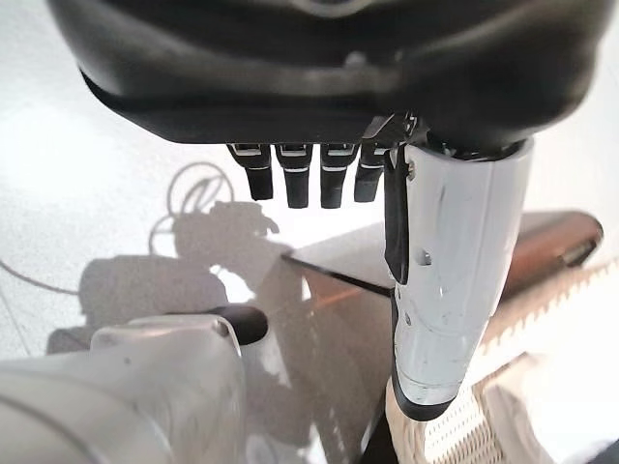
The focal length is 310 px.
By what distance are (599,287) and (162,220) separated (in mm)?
614

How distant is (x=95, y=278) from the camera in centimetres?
54.8

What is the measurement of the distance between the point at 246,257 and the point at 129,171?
0.263 metres

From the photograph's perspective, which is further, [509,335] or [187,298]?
[187,298]

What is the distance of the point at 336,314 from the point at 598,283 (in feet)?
1.508

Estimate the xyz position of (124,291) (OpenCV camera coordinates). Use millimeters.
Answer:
(-341, 113, 558)

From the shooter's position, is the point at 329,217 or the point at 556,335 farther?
the point at 329,217

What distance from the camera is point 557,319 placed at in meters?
0.242

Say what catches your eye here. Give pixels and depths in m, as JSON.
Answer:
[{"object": "box", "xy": [542, 242], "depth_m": 0.336}]

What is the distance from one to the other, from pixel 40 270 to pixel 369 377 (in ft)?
2.085

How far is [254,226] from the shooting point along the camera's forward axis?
0.628m

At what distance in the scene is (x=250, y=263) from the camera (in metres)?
0.618

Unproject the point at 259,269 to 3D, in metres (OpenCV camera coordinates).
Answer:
(-0.115, 0.082, 0.622)

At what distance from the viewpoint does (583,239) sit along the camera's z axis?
350 mm

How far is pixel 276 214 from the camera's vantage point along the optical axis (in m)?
0.641

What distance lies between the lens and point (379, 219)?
70.1 cm

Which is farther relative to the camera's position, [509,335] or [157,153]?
[157,153]

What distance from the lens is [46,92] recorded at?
55.6cm
